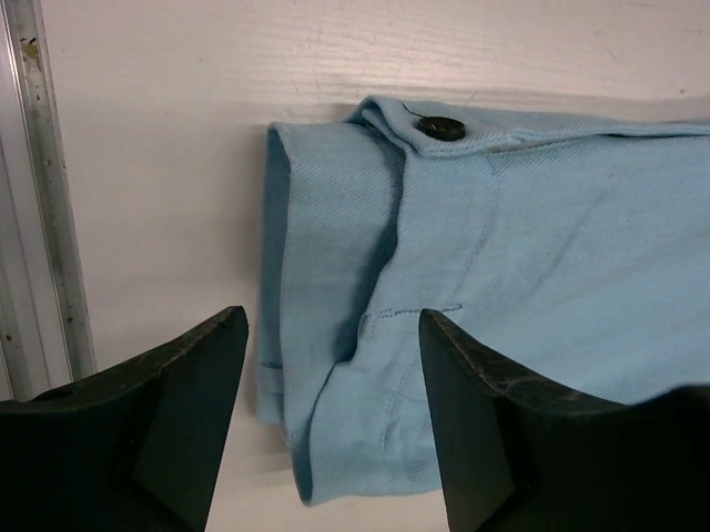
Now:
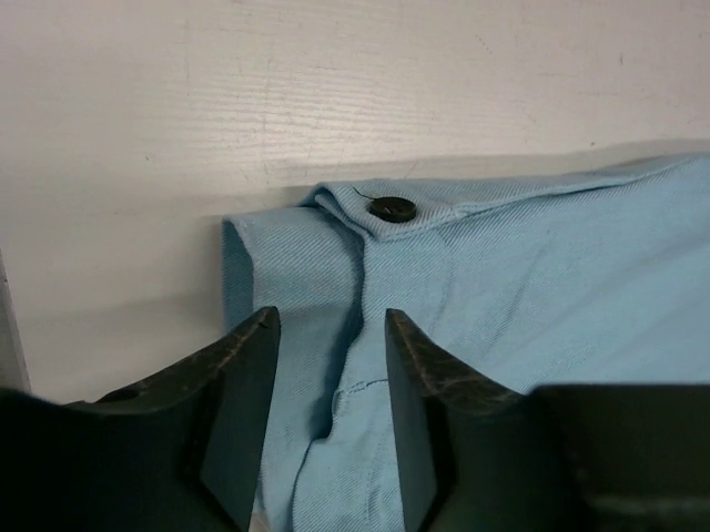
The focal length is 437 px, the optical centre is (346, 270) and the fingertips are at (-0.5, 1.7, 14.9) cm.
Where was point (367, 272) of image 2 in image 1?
[406, 188]
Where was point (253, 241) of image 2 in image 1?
[293, 145]
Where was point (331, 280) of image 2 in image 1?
[368, 194]
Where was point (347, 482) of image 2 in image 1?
[367, 410]
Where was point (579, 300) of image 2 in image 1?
[637, 263]
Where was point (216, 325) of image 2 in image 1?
[254, 238]
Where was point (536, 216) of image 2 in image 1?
[599, 156]
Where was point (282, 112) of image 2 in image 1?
[339, 23]
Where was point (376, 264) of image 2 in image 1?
[416, 181]
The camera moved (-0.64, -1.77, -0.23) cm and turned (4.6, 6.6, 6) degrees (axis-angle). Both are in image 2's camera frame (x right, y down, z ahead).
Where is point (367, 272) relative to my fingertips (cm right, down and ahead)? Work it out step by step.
In image 1: (406, 188)
Lens distortion: small
Corrected for the turn = (406, 188) rotated by (-4.6, -6.6, -6) degrees = (348, 221)
Disparity in y = 221 − 272 = -51 px
Pixels from centre = 221 − 270 = -49 px
Depth = (focal length × move down − pixels from centre × move ahead) / disparity = (437 × (-1.77) − (-49) × (-0.23)) / (-51) = (-773.49 − 11.27) / (-51) = -784.76 / (-51) = 15.4 cm
Right of the camera = (x − centre x) × depth / focal length = (367 − 346) × 15.4 / 437 = 0.7 cm
Down from the camera = (y − centre y) × depth / focal length = (272 − 270) × 15.4 / 437 = 0.1 cm
Offset = (right, down, depth) − fingertips = (0.7, 0.1, 15.4) − (-0.5, 1.7, 14.9) = (1.2, -1.6, 0.5) cm
If I closed now, would that point be between the fingertips? no
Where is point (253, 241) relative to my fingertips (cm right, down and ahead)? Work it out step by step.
In image 1: (293, 145)
Lens distortion: small
Corrected for the turn = (293, 145) rotated by (-4.6, -6.6, -6) degrees = (231, 189)
Disparity in y = 189 − 241 = -52 px
Pixels from centre = 189 − 270 = -81 px
Depth = (focal length × move down − pixels from centre × move ahead) / disparity = (437 × (-1.77) − (-81) × (-0.23)) / (-52) = (-773.49 − 18.63) / (-52) = -792.12 / (-52) = 15.2 cm
Right of the camera = (x − centre x) × depth / focal length = (253 − 346) × 15.2 / 437 = -3.2 cm
Down from the camera = (y − centre y) × depth / focal length = (241 − 270) × 15.2 / 437 = -1.0 cm
Offset = (right, down, depth) − fingertips = (-3.2, -1.0, 15.2) − (-0.5, 1.7, 14.9) = (-2.7, -2.7, 0.3) cm
If I closed now, would that point be between the fingertips? no
